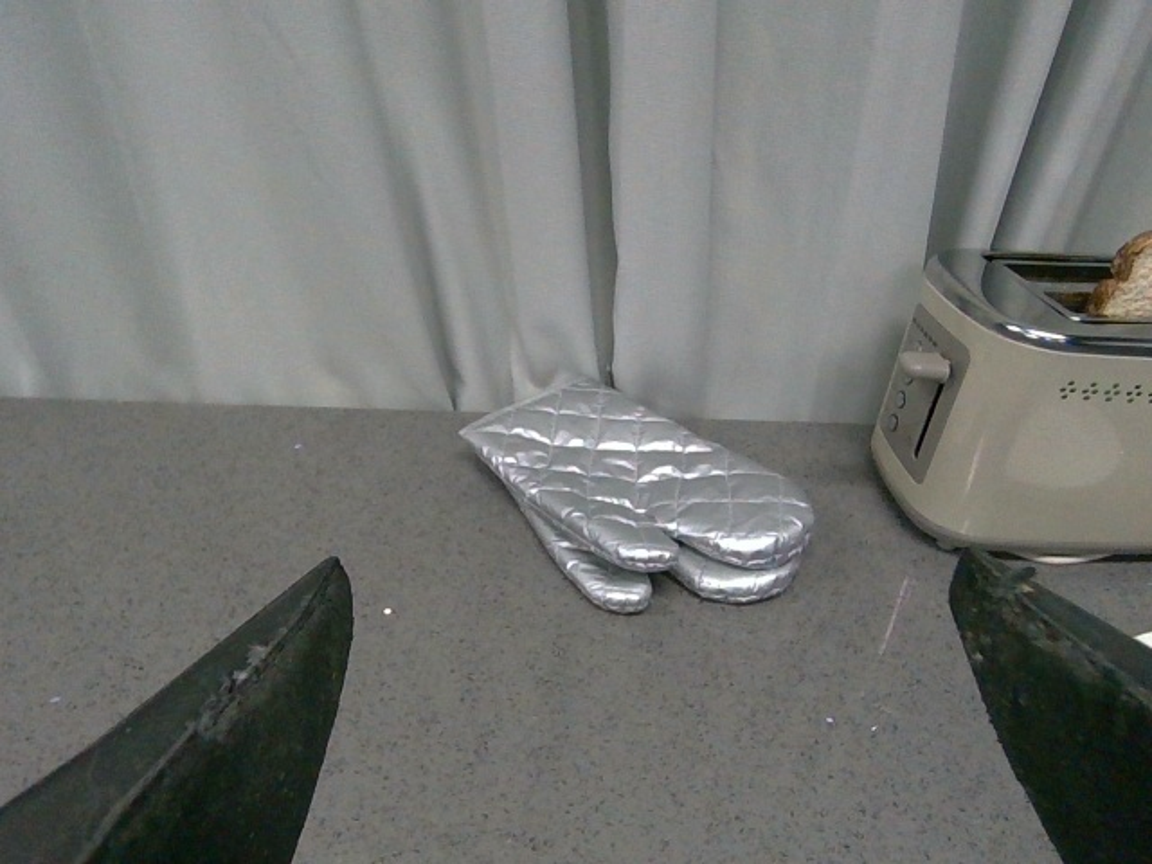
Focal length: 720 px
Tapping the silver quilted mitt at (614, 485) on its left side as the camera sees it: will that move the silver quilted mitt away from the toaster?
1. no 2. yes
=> 1
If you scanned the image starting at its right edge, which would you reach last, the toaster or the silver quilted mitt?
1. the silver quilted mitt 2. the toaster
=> 1
